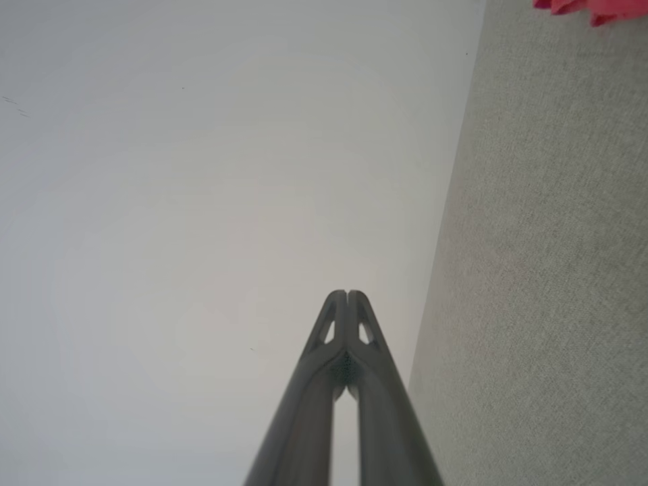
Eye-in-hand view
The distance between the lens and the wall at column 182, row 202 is 22 in.
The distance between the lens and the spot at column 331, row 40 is 18 in.
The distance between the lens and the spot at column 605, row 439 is 5 in.
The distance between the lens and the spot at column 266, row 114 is 20 in.
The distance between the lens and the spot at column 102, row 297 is 25 in.
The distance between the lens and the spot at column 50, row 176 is 21 in.
